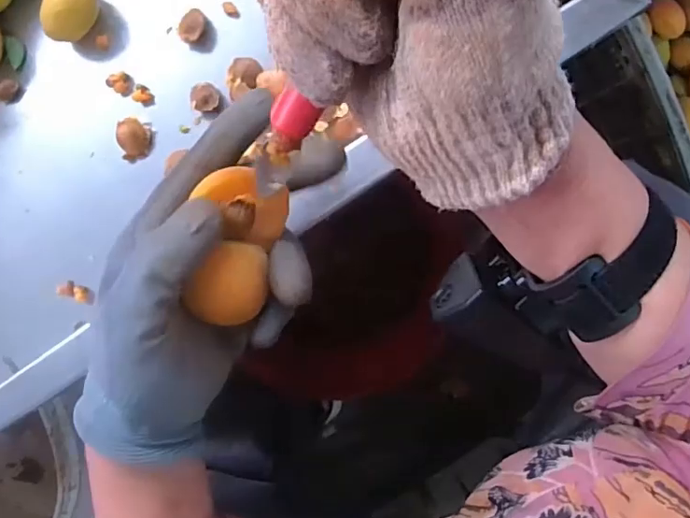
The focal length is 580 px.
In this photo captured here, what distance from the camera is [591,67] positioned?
0.598 m

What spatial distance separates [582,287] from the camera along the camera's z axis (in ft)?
0.669

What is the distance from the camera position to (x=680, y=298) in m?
0.199

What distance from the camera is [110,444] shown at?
23.5 centimetres

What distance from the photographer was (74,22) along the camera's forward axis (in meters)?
0.334

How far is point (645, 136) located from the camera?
0.528 metres

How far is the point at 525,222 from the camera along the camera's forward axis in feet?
0.648

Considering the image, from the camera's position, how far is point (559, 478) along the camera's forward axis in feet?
0.808

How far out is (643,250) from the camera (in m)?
0.194
